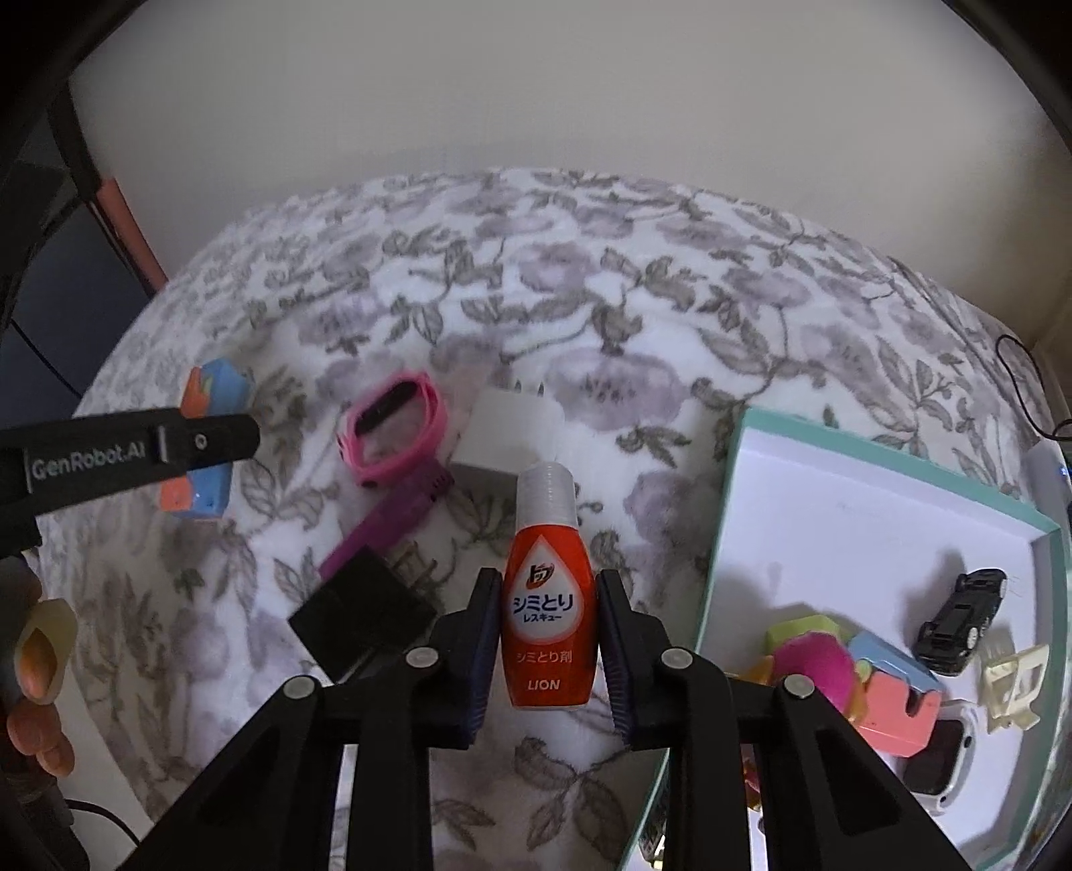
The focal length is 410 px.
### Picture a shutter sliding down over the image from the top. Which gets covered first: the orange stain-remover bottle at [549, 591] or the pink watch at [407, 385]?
the pink watch

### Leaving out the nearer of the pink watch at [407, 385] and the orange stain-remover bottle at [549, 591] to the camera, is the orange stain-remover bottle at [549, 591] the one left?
no

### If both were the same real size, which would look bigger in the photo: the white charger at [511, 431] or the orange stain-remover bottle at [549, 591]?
the orange stain-remover bottle

